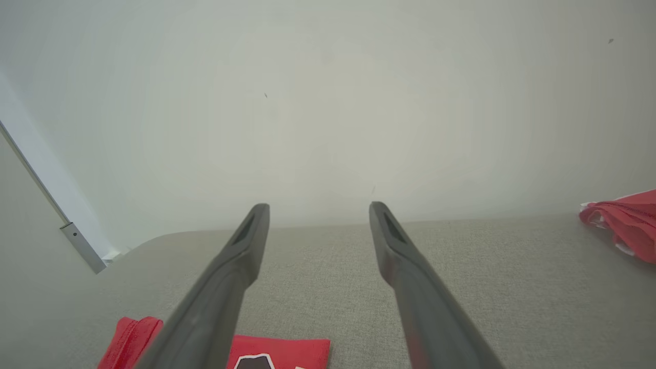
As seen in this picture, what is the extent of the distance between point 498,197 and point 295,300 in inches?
16.81

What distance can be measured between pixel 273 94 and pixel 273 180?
19.9 cm

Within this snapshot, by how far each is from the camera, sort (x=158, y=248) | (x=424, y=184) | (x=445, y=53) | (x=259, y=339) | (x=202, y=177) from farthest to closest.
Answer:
(x=202, y=177), (x=158, y=248), (x=424, y=184), (x=445, y=53), (x=259, y=339)

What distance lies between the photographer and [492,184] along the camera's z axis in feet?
1.55

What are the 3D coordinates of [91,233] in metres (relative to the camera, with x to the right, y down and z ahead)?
(-1.002, 0.128, 1.029)

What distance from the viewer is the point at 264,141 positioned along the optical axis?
59.1 cm

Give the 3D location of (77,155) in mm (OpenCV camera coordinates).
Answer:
(-874, -170, 839)

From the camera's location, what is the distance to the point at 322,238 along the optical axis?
44.3 centimetres

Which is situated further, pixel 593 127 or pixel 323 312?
pixel 593 127

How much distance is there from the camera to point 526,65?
38.7 cm

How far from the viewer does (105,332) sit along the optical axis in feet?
1.12

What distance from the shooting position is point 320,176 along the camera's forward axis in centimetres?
58.3

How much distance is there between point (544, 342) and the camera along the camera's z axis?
19.4 centimetres

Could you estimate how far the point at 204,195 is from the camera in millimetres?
723

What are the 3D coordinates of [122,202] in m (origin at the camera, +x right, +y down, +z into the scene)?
(-0.723, -0.006, 0.864)

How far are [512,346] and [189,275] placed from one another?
44.9cm

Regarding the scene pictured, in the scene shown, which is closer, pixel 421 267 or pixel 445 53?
pixel 421 267

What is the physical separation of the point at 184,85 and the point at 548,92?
738 millimetres

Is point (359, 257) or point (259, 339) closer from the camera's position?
point (259, 339)

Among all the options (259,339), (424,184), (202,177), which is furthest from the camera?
(202,177)

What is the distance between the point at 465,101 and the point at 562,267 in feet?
1.00

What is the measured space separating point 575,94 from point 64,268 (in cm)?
152.6

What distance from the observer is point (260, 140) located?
1.948ft
